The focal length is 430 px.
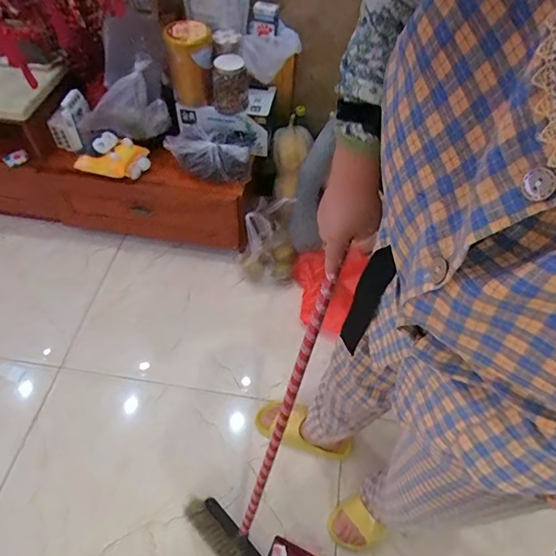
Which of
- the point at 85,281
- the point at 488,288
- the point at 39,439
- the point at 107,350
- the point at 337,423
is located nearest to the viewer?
the point at 488,288

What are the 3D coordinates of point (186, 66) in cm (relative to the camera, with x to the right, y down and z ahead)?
(-24.3, -56.3, 115.6)

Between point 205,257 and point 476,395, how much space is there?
1200 mm

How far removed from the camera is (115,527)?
97.9cm

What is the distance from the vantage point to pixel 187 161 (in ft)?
4.102

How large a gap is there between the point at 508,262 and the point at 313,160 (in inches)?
46.38

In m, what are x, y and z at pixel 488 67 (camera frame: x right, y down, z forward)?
(0.108, -0.108, 0.222)

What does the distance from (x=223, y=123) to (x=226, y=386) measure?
75.6cm

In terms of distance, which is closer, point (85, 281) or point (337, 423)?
point (337, 423)

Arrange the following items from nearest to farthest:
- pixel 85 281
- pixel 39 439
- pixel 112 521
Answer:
pixel 112 521 → pixel 39 439 → pixel 85 281

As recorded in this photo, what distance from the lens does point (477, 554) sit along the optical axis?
100.3 cm

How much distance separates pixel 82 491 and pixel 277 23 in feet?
4.374

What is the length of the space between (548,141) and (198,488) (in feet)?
3.520

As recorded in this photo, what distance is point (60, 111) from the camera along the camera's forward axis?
119.5cm

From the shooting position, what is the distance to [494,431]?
33.8 centimetres

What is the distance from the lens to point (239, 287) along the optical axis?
4.577ft

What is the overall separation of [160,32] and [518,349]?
132.7 cm

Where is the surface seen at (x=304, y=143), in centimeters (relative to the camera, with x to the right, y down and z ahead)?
(8.7, -44.2, 142.5)

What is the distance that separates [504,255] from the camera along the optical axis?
0.778ft

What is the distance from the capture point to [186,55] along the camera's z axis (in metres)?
1.138

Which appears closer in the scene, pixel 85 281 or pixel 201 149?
pixel 201 149

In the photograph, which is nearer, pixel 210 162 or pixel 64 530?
pixel 64 530

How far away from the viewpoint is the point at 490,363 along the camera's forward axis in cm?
25.6
